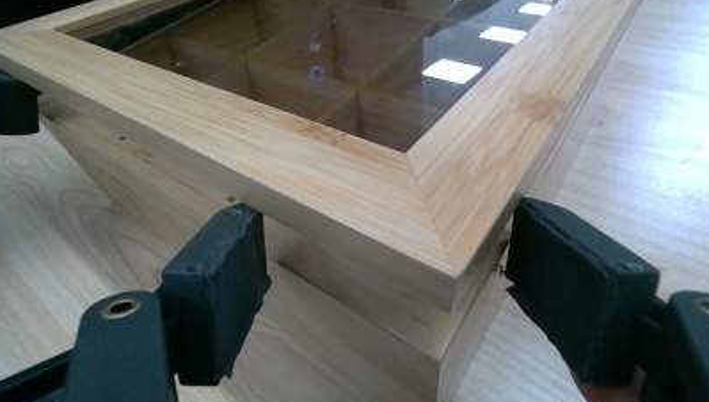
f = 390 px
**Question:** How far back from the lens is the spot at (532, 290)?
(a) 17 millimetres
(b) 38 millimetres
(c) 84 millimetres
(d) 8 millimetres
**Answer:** (c)

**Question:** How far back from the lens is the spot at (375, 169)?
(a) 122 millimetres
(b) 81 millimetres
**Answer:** (b)

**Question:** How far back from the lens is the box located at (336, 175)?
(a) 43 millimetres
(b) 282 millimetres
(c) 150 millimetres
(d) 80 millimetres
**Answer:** (d)

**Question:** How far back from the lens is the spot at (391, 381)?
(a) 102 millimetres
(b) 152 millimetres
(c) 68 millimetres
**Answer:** (a)

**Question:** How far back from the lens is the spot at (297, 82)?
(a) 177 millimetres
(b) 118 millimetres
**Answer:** (a)

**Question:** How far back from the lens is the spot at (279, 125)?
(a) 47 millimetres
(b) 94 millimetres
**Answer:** (b)

